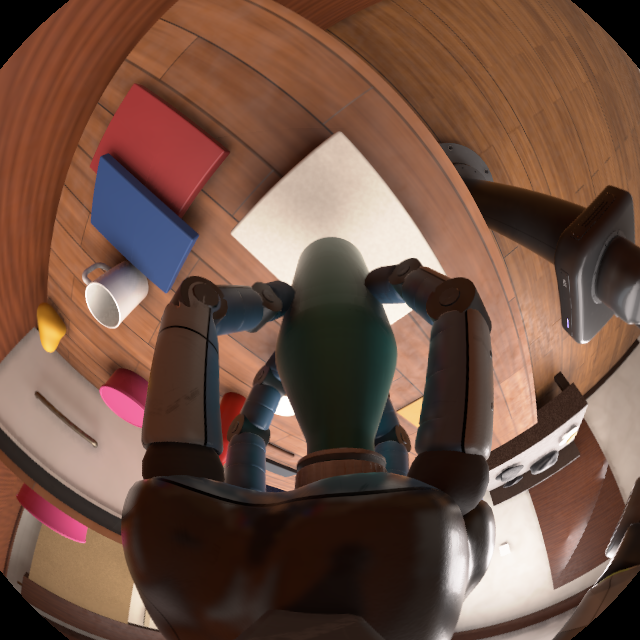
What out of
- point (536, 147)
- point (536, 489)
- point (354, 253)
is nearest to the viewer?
point (354, 253)

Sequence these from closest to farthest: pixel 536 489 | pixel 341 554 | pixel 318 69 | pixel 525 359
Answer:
pixel 341 554 → pixel 318 69 → pixel 525 359 → pixel 536 489

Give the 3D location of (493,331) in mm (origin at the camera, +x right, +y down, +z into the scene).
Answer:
(365, 24, 426)

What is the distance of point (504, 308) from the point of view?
394 mm

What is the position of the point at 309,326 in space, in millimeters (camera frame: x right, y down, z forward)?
(-4, 2, 91)

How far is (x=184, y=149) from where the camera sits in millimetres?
235

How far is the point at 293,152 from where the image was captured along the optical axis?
0.878 feet

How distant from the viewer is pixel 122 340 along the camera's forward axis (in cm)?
45.5

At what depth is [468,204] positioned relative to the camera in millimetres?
294

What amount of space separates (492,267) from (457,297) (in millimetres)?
396

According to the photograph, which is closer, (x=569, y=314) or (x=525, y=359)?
(x=569, y=314)

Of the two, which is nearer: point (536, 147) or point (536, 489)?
point (536, 147)

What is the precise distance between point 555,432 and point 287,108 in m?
2.91

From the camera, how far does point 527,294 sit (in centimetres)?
118.8

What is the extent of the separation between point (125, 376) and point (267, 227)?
57.4 cm

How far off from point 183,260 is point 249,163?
166 millimetres

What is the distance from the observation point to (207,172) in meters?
0.26

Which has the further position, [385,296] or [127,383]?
[127,383]

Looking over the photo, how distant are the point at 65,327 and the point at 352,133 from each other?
836 millimetres

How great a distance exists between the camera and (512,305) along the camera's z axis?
1.277ft

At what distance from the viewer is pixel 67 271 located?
0.35 metres

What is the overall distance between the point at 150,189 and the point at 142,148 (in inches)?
2.66

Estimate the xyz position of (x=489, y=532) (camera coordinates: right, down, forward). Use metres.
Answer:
(0.040, 0.050, 0.032)
